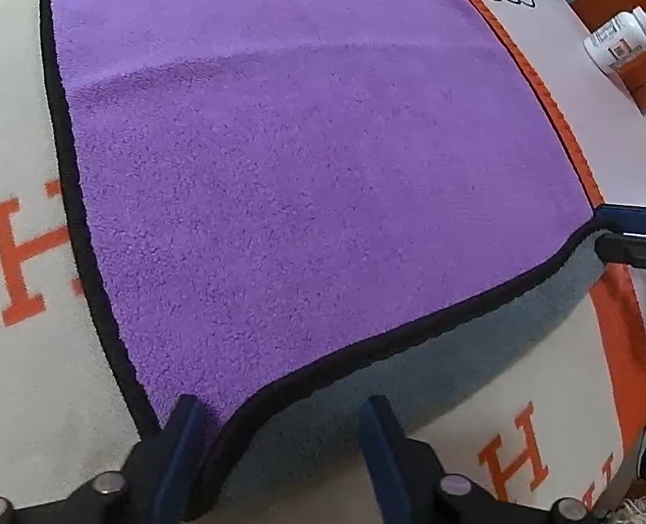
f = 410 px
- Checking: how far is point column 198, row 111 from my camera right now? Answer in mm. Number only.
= 146
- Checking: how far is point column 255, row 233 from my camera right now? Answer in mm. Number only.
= 141
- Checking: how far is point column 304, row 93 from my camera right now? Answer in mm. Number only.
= 167
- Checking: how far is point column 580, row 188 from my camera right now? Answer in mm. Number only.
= 240
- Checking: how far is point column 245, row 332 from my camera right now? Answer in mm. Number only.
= 130
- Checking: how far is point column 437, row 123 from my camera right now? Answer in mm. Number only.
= 194
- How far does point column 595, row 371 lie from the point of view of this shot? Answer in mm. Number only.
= 207
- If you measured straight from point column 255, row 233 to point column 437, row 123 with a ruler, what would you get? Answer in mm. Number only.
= 116
